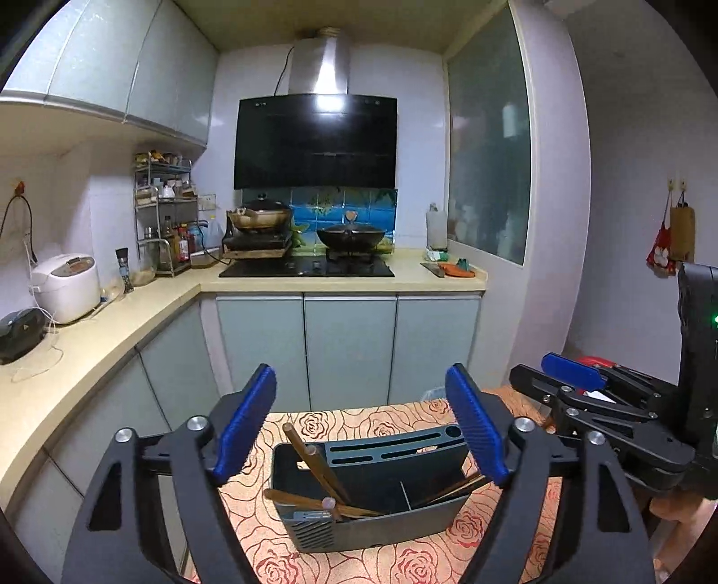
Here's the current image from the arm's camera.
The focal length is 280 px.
Prompt: Estimate the camera's range to the spot at (486, 295). [m] Round it.
Response: 1.1 meters

Prompt: Estimate the camera's range to the spot at (286, 128). [m] Round it.
Response: 1.2 meters

Prompt: Estimate the camera's range to the spot at (336, 216). [m] Round it.
Response: 1.5 meters

